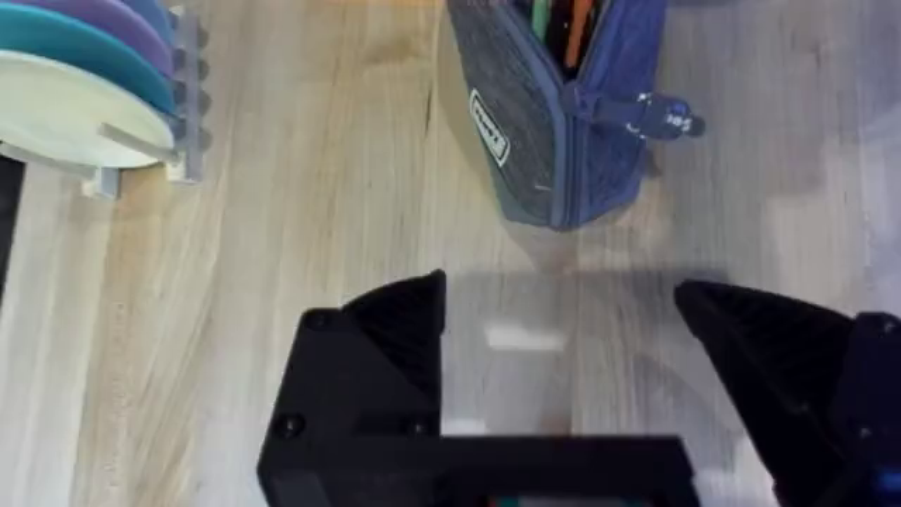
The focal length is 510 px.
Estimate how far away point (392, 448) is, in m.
0.098
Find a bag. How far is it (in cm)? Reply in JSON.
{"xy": [565, 128], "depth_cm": 21.3}
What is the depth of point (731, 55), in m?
0.281
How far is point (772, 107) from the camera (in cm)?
27.2
